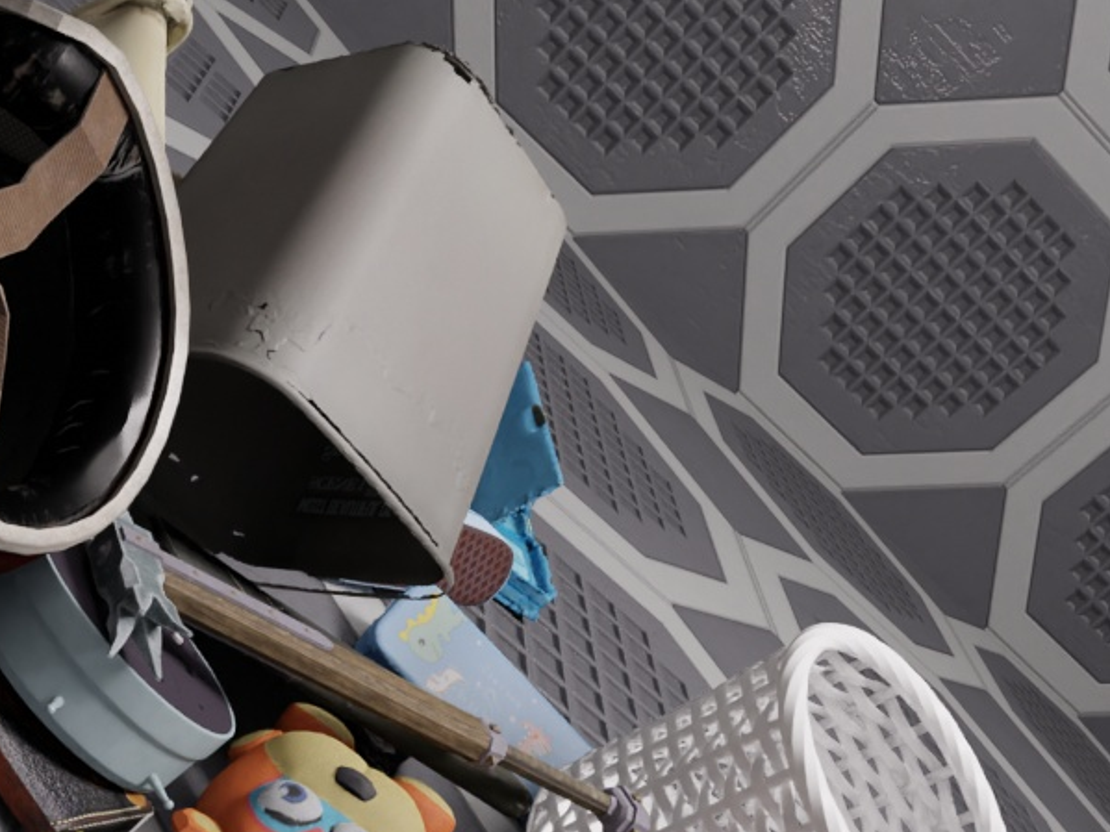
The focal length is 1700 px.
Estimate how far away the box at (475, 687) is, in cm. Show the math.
Edge pixels: (379, 615), (593, 749)
Physical span ≈ 15.3 cm
Span in the image = √((593 − 379)² + (749 − 615)²) = 252 px
Distance from the camera = focal length × physical span / span in the image = 1700 × 15.3 / 252 = 103.2 cm
